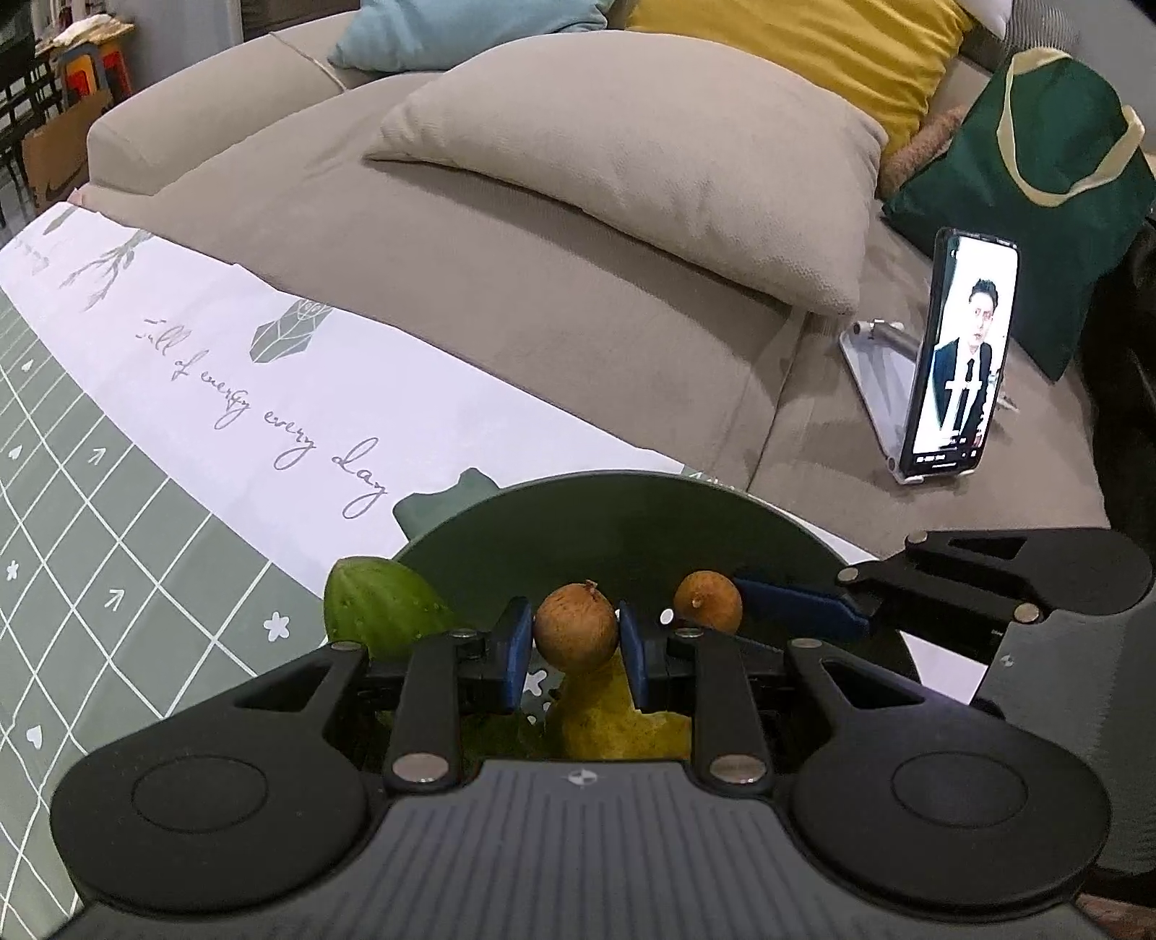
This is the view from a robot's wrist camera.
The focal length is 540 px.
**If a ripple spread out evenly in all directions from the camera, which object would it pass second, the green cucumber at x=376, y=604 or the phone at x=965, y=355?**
The phone.

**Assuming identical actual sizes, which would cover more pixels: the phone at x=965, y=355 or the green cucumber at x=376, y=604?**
The green cucumber.

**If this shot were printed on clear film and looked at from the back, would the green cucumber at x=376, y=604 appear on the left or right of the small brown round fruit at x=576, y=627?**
Right.

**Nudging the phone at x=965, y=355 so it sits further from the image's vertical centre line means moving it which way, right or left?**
Right.

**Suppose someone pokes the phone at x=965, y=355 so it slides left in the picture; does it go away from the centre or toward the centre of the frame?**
Toward the centre.

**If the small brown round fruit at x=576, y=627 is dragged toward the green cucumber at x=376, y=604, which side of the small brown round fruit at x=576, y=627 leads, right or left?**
Left.

